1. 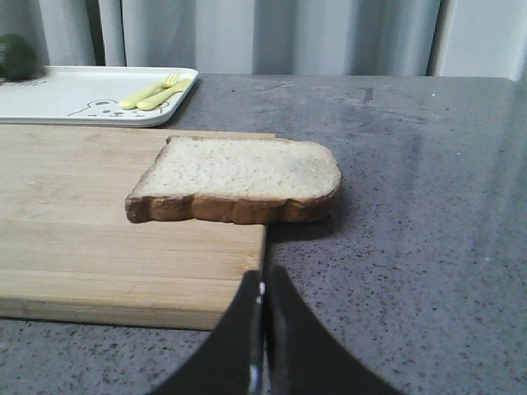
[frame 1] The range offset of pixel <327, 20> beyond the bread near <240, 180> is 41.2 centimetres.
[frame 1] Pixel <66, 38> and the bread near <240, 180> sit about 59.2 centimetres from each other.
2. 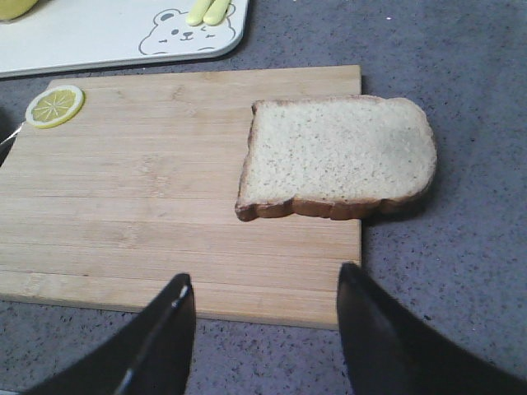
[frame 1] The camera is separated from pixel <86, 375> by 17.7 centimetres.
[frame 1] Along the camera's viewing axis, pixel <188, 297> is 19.7 centimetres out.
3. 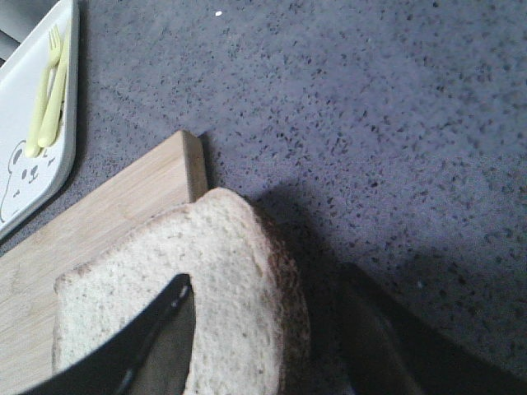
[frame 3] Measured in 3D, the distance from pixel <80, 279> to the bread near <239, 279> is 10.4 centimetres.
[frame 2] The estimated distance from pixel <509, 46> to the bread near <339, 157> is 21.9 centimetres.
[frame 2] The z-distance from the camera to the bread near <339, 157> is 29.0 centimetres.
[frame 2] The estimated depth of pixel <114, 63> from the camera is 45.0 centimetres.
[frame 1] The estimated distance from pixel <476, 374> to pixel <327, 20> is 62.0 centimetres.
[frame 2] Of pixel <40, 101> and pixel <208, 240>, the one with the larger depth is pixel <40, 101>.
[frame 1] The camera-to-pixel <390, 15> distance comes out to 68.1 centimetres.
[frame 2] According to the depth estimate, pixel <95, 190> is 33.3 centimetres from the camera.
